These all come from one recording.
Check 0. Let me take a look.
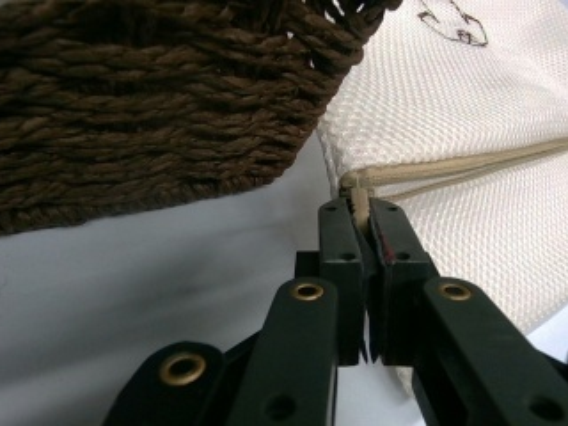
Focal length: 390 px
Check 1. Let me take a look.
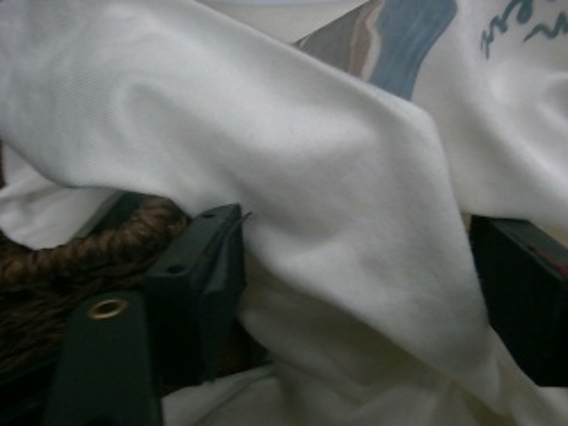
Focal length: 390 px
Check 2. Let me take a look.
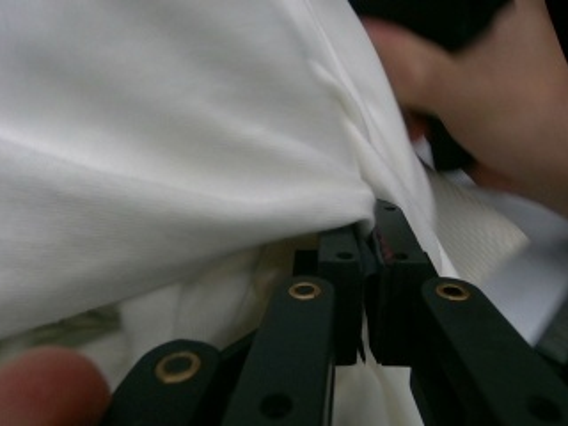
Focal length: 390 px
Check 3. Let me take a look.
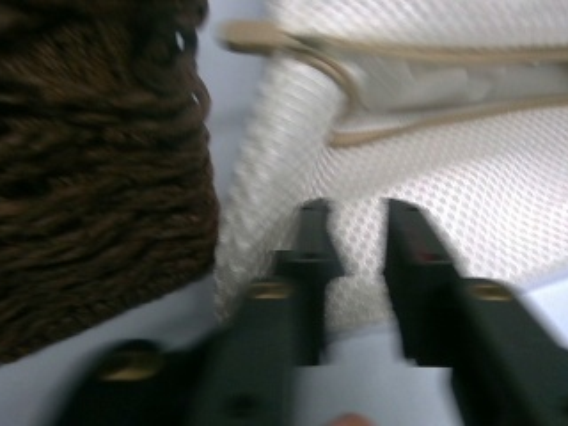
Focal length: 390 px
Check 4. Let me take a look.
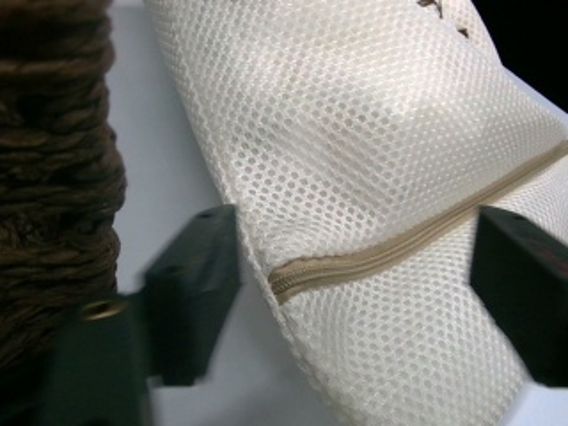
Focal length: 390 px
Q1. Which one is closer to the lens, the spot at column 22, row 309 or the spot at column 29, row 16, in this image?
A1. the spot at column 29, row 16

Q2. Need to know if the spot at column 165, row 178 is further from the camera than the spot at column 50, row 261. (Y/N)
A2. Y

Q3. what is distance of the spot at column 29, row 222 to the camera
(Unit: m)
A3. 0.067 metres

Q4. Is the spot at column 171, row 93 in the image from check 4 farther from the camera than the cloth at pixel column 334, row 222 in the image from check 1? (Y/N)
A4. Y

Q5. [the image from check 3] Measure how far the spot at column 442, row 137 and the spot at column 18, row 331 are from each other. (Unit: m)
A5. 0.137 metres

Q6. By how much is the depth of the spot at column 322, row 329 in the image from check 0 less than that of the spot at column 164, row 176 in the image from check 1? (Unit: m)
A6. 0.042 metres

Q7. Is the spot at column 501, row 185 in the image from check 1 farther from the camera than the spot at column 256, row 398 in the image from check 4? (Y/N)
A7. N

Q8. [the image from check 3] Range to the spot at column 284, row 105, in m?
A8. 0.103 metres

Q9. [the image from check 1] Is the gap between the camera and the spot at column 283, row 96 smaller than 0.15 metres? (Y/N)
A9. Y

